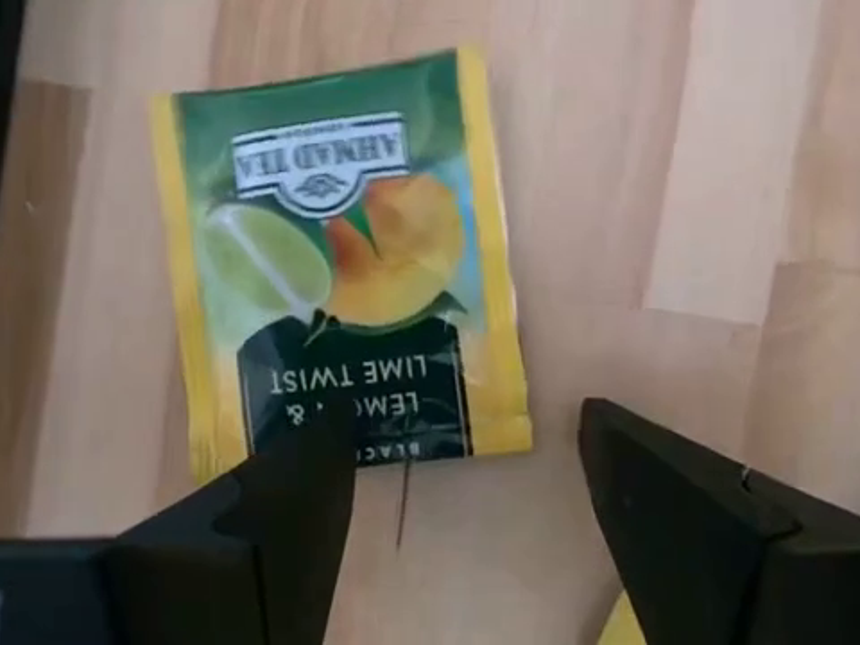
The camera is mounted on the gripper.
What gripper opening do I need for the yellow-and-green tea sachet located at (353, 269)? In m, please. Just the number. 0.063
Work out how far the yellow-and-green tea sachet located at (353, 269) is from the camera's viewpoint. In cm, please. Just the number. 10.7
